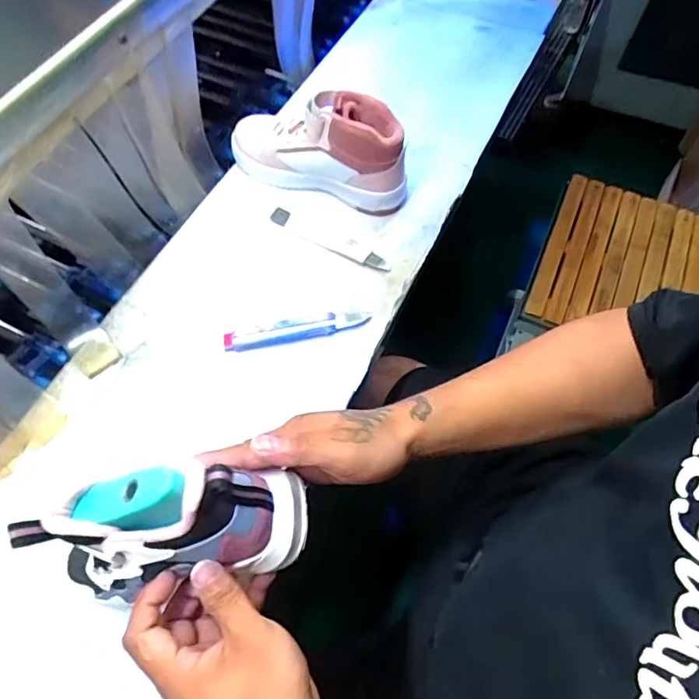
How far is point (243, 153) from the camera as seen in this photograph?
66.5 centimetres

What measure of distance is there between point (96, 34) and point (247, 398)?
0.367 meters

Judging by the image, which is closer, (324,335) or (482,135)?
(324,335)

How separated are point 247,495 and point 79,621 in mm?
254

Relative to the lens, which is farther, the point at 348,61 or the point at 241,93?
the point at 348,61

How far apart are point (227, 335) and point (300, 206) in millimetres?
211

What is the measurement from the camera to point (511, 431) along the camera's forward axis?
16.13 inches

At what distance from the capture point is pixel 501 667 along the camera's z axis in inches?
12.45

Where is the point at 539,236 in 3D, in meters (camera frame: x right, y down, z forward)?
(0.644, -0.383, 1.730)

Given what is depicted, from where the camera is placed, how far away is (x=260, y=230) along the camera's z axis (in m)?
0.648

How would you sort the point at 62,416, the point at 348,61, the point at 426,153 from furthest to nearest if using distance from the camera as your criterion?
the point at 348,61 > the point at 426,153 > the point at 62,416

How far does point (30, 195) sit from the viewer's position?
0.454m

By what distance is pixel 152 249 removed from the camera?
0.668 m

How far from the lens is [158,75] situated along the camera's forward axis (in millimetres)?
523

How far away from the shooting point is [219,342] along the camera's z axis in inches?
22.40

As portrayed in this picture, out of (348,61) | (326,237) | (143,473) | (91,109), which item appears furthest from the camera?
(348,61)

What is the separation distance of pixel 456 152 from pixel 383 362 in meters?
0.578

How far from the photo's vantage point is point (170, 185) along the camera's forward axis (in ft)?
2.086

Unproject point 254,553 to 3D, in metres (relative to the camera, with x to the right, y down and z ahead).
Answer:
(-0.068, 0.147, 0.367)

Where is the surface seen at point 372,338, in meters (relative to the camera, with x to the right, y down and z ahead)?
(0.026, -0.012, 0.582)

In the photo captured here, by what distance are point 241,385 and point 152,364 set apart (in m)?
0.099

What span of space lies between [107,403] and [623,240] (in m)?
0.914

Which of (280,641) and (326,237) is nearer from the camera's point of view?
(280,641)
